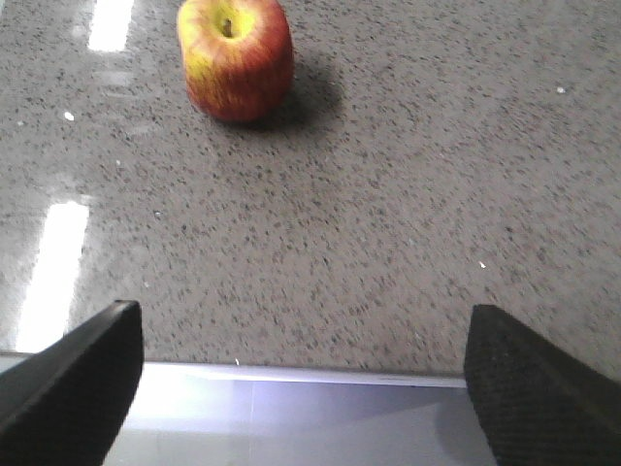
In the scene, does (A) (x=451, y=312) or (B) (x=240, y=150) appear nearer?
(A) (x=451, y=312)

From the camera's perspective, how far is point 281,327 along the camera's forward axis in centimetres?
26.6

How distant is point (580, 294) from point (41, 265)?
31.5cm

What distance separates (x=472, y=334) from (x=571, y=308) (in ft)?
0.667

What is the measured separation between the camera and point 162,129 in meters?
0.315

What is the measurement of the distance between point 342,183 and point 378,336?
0.095 meters

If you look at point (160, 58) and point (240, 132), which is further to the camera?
point (160, 58)

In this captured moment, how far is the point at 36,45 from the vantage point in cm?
34.1

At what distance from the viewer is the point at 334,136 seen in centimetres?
31.3

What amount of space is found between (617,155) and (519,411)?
28.9 centimetres

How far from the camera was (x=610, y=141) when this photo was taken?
32.1cm

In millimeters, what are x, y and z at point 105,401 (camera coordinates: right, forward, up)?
(-40, 95, -37)

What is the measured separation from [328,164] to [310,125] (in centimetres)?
3.1

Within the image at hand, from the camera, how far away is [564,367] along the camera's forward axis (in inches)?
3.32

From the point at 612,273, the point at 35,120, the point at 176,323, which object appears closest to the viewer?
the point at 176,323

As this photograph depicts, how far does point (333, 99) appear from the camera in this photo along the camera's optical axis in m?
0.324

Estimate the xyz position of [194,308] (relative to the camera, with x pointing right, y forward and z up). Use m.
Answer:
(-0.065, 0.270, -0.053)

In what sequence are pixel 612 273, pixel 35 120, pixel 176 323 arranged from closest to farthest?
pixel 176 323, pixel 612 273, pixel 35 120

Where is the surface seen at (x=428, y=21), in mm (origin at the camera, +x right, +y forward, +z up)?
(87, 354, 142)

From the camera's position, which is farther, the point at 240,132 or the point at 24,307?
the point at 240,132

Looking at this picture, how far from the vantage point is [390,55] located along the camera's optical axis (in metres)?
0.341

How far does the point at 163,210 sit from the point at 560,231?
24.4 cm

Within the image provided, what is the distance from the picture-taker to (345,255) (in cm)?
28.2
